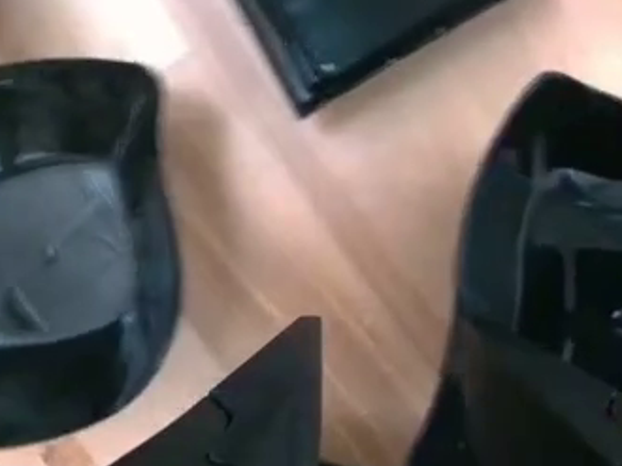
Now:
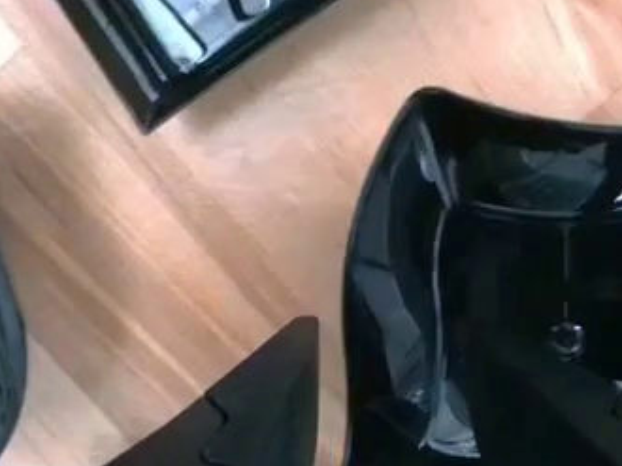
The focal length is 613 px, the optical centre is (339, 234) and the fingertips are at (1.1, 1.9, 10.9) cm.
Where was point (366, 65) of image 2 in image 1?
[480, 80]
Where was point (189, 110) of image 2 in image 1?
[329, 109]
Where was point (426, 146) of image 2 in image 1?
[540, 130]
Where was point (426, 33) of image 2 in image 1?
[531, 57]
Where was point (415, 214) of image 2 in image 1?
[517, 198]
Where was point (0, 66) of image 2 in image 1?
[168, 66]
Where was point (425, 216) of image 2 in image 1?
[523, 202]
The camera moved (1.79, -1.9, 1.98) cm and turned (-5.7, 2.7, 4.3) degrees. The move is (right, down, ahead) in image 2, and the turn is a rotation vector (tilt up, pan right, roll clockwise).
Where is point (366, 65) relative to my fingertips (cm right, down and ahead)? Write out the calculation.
In image 1: (480, 80)
Lens distortion: small
Without the rotation = (480, 80) rotated by (5.7, -2.7, -4.3) degrees = (439, 6)
Parallax in x = 439 - 366 = 73 px
Pixels from centre = 439 - 339 = 100 px
Depth = (focal length × move right - pixels from centre × move ahead) / parallax = (613 × 1.79 - 100 × 1.98) / 73 = (1097.27 - 198) / 73 = 899.27 / 73 = 12.3 cm
Right of the camera = (x - centre x) × depth / focal length = (366 - 339) × 12.3 / 613 = 0.5 cm
Down from the camera = (y - centre y) × depth / focal length = (65 - 234) × 12.3 / 613 = -3.4 cm
From the fingertips = (right, down, depth) - fingertips = (0.5, -3.4, 12.3) - (1.1, 1.9, 10.9) = (-0.6, -5.3, 1.4) cm
Between the fingers? no
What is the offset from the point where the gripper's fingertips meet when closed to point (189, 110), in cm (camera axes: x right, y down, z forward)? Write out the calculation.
In image 1: (329, 109)
Lens distortion: small
Without the rotation = (329, 109) rotated by (5.7, -2.7, -4.3) degrees = (287, 46)
Parallax in x = 287 - 189 = 98 px
Pixels from centre = 287 - 339 = -52 px
Depth = (focal length × move right - pixels from centre × move ahead) / parallax = (613 × 1.79 - (-52) × 1.98) / 98 = (1097.27 - (-102.96)) / 98 = 1200.23 / 98 = 12.2 cm
Right of the camera = (x - centre x) × depth / focal length = (189 - 339) × 12.2 / 613 = -3.0 cm
Down from the camera = (y - centre y) × depth / focal length = (110 - 234) × 12.2 / 613 = -2.5 cm
From the fingertips = (right, down, depth) - fingertips = (-3.0, -2.5, 12.2) - (1.1, 1.9, 10.9) = (-4.1, -4.4, 1.3) cm
Between the fingers? no
